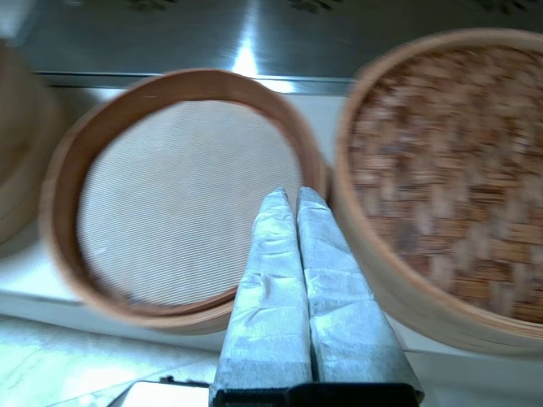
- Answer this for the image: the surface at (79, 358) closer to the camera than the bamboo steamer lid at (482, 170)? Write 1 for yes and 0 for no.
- 0
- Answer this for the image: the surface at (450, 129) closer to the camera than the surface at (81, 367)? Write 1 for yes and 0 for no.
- 1
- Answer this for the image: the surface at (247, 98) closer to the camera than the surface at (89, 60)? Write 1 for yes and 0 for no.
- 1
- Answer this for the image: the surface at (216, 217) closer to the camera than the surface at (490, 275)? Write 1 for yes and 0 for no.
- 0
